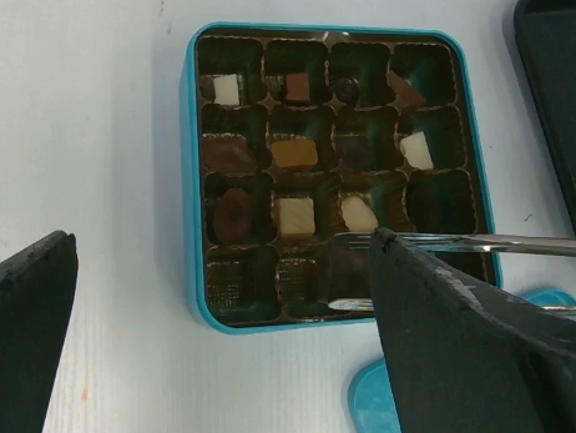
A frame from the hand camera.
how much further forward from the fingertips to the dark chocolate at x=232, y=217 4.4 inches ahead.
